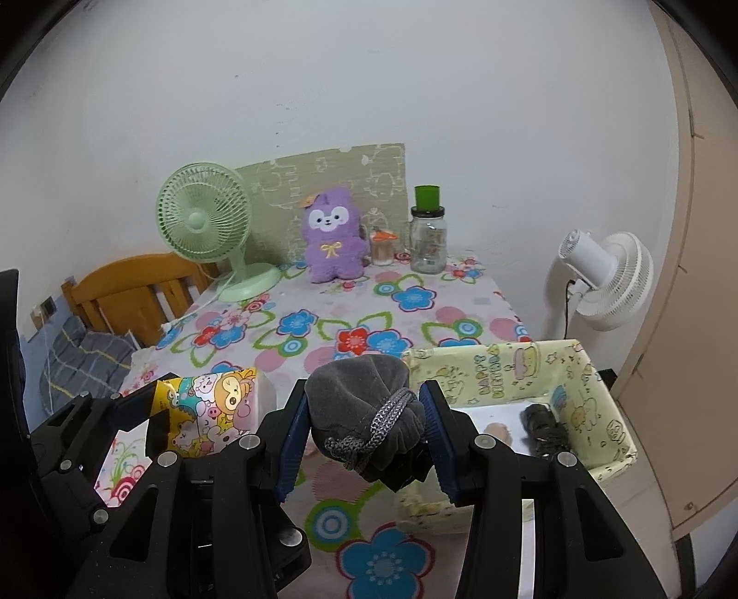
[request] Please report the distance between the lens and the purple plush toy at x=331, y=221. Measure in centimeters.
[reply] 60.3 centimeters.
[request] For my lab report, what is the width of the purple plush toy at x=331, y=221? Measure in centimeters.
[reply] 12.6 centimeters.
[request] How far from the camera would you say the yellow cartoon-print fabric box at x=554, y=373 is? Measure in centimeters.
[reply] 26.5 centimeters.
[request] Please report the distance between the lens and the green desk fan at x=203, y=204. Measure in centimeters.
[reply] 44.6 centimeters.
